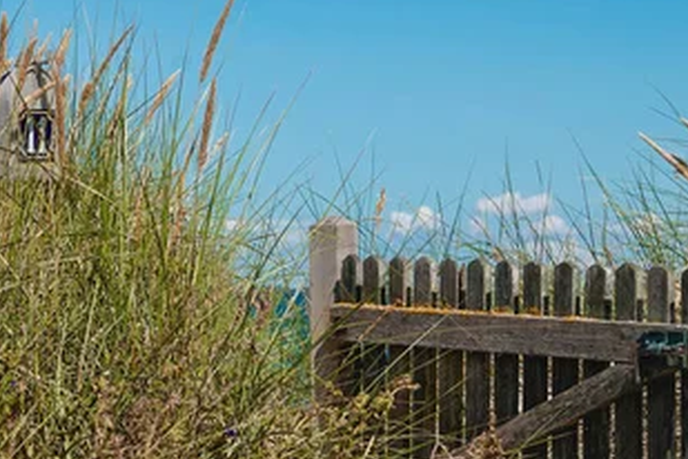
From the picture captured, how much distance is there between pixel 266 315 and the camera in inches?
174

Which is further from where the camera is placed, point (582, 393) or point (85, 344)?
point (582, 393)

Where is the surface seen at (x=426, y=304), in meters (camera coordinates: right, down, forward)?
(0.35, 0.32, 5.80)

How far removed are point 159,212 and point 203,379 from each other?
75 centimetres

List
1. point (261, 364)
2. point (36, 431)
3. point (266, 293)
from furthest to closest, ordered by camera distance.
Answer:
point (266, 293)
point (261, 364)
point (36, 431)

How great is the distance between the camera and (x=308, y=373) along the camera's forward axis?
210 inches

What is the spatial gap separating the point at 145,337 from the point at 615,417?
85.8 inches

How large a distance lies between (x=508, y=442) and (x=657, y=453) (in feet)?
1.91

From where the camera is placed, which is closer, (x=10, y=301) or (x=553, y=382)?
(x=10, y=301)

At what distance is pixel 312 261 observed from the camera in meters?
5.99

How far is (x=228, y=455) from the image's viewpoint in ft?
11.9

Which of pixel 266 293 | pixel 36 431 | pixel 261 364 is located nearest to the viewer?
pixel 36 431

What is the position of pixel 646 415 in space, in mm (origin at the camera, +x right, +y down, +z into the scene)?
(1164, 717, 5247)

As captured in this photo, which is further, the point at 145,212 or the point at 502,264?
the point at 502,264

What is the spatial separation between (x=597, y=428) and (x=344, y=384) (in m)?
1.16

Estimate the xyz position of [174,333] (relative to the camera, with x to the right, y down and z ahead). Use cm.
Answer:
(-50, 30, 395)

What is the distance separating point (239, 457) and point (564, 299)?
204 cm

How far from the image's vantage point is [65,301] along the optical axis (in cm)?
391

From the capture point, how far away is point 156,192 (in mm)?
4407

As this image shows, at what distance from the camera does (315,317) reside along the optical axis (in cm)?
598

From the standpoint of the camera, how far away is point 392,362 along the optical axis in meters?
5.45

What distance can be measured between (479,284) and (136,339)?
2.10 meters

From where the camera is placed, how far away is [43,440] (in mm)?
3427
